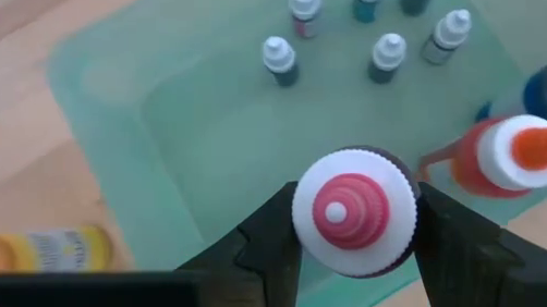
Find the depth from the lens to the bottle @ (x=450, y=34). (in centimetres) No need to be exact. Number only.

21

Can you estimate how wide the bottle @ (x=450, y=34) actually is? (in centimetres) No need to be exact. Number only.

2

